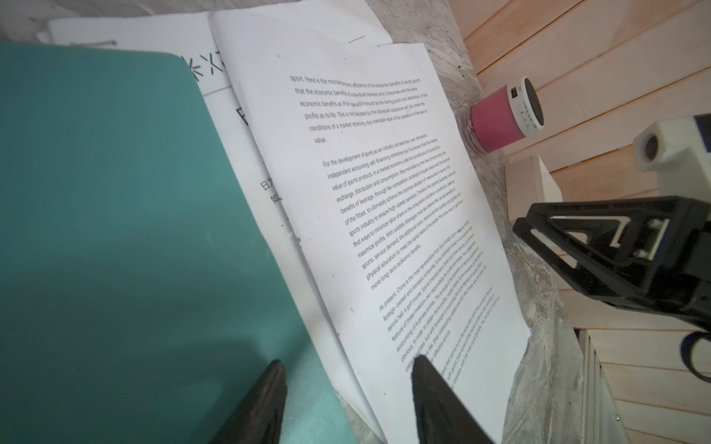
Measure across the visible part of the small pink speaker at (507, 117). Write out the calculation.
Real size ≈ 5.8 cm
Endpoints: (495, 92), (518, 139)
Size in pixels = √((518 - 495)² + (139 - 92)²) = 52 px
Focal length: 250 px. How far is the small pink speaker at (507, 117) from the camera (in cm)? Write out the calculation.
Depth = focal length × real size / size in pixels = 250 × 5.8 / 52 = 27.9 cm
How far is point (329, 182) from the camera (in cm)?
14.2
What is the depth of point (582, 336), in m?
0.45
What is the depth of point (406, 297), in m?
0.16
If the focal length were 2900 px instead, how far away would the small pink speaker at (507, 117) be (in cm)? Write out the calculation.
Depth = focal length × real size / size in pixels = 2900 × 5.8 / 52 = 323.5 cm
